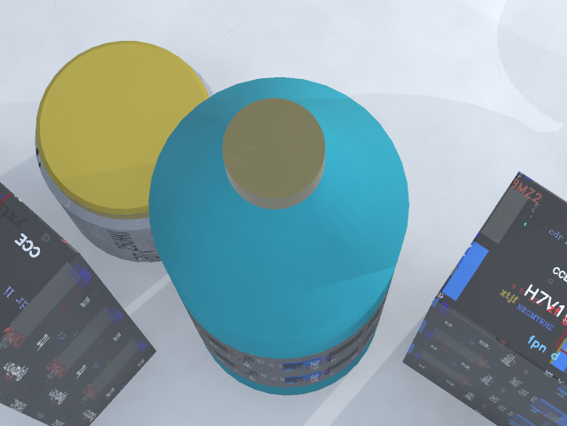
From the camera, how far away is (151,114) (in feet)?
2.271

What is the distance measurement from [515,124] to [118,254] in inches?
7.93

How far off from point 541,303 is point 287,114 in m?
0.144

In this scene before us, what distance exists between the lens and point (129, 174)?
2.255 ft

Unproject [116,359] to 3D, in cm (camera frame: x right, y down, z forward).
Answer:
(-7.2, 6.3, 70.7)

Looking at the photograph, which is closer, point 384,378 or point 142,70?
point 142,70

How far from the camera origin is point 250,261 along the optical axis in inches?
20.45

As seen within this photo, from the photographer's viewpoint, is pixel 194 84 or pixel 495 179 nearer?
pixel 194 84

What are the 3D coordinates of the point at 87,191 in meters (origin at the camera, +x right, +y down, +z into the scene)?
(-0.082, -0.009, 0.686)

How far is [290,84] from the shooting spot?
21.80 inches

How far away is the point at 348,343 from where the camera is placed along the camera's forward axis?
642mm

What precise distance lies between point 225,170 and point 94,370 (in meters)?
0.211

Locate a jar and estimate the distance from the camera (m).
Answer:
[112, 138], 0.690 m

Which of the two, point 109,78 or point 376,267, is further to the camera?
point 109,78

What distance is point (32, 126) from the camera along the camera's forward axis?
0.803 m

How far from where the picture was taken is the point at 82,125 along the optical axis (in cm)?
69.2

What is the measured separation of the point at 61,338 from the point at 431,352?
0.178m

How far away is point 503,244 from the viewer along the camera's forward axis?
58.0cm
